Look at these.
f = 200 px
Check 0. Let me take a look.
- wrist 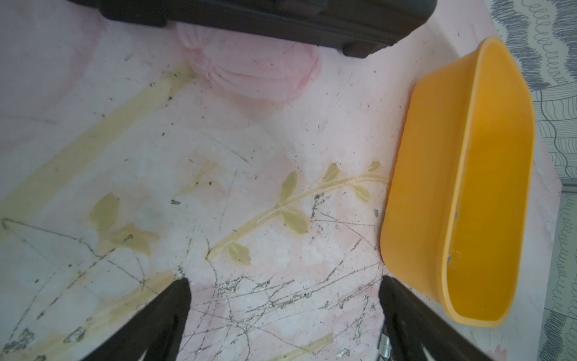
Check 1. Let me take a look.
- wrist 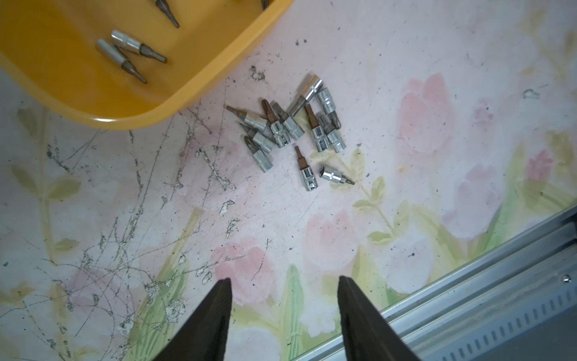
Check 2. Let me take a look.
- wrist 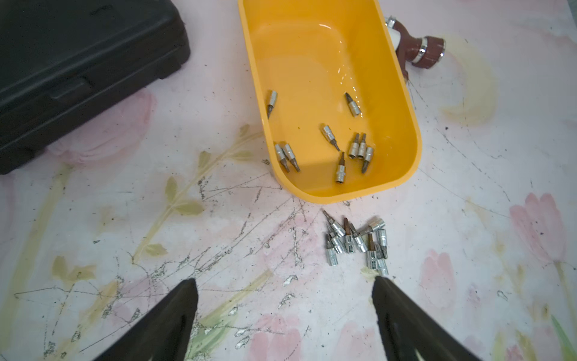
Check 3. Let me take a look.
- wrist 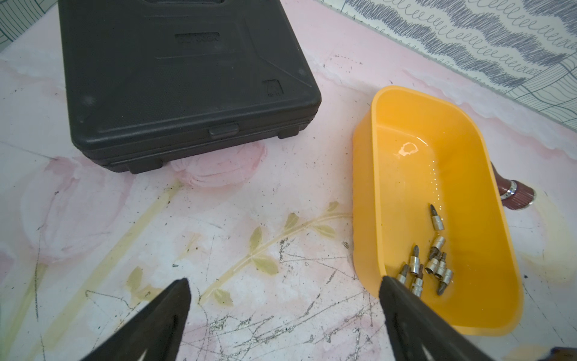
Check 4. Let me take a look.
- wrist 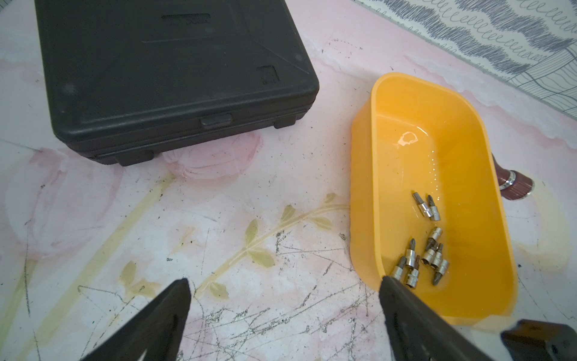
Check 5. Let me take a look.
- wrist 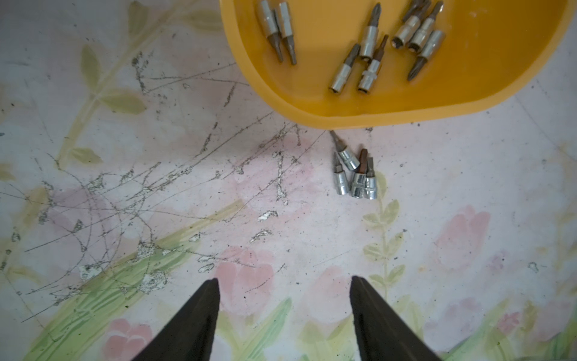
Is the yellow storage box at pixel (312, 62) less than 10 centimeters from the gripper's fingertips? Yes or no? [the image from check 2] No.
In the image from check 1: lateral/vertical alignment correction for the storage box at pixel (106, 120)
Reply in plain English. I'd say 8.8 centimeters left and 6.6 centimeters up.
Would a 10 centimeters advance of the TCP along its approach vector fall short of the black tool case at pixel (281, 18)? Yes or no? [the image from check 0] No.
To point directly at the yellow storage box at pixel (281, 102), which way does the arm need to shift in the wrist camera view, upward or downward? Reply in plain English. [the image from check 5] Up, in the image.
